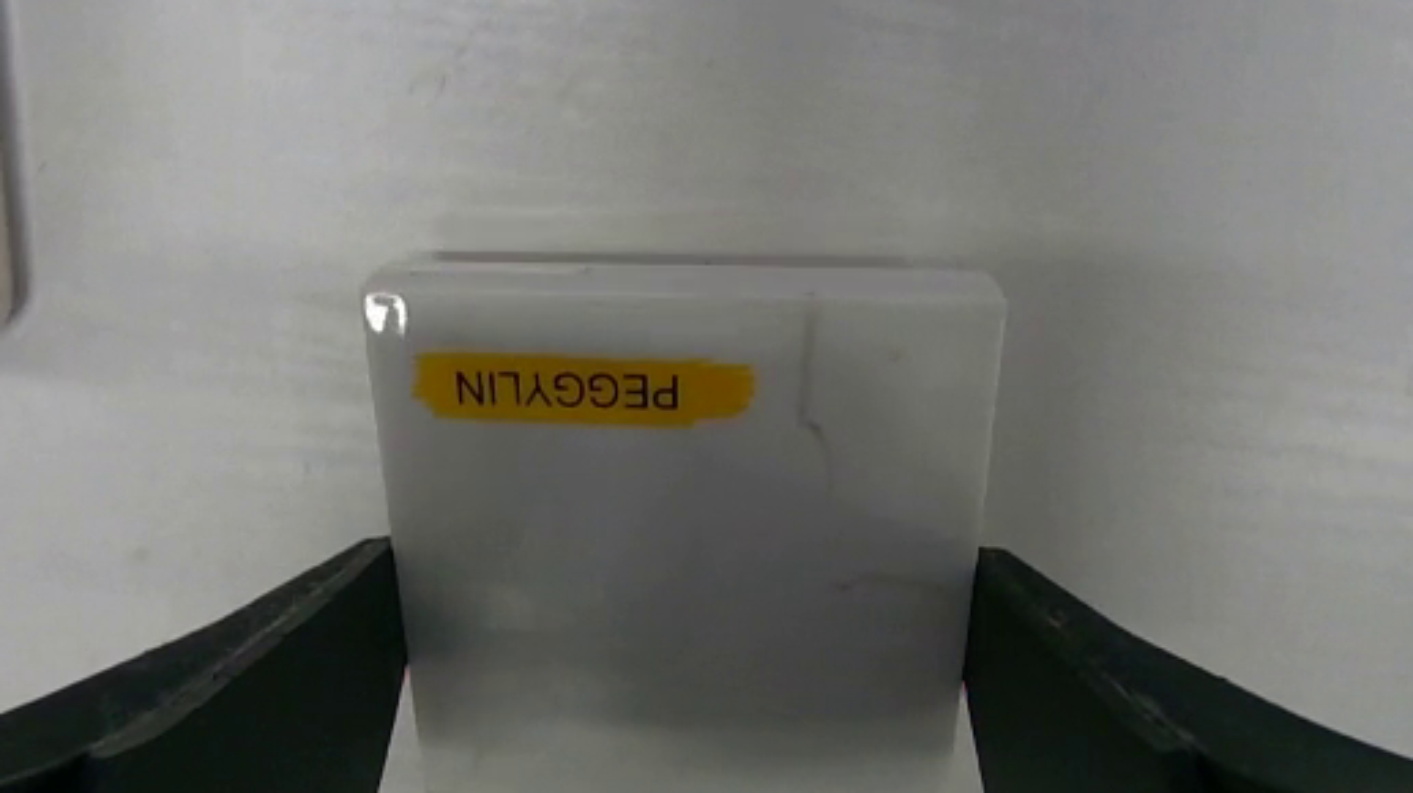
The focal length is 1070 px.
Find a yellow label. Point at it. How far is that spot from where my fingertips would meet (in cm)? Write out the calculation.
Where the fingertips would meet: pixel (687, 568), depth ≈ 14.9 cm
Yellow label: pixel (460, 386), depth ≈ 12.7 cm
Ahead = object depth - fingertip depth = 12.7 - 14.9 = -2.2 cm
Right of the fingertips ≈ -2.6 cm
Down from the fingertips ≈ -2.4 cm
Distance = sqrt(ahead^2 + right^2 + down^2) = sqrt((-2.2)^2 + (-2.6)^2 + (-2.4)^2) = 4.2 cm
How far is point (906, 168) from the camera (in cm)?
14.0
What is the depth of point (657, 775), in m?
0.148
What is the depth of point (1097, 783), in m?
0.094
